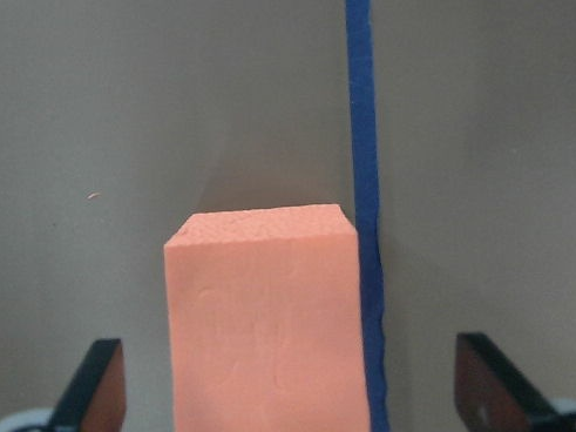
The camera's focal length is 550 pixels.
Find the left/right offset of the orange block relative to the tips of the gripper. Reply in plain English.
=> I'd say 0.6cm left.
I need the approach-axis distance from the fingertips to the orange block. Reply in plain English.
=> 0.6cm forward.
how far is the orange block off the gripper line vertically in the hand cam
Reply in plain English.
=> Move 1.9cm up.
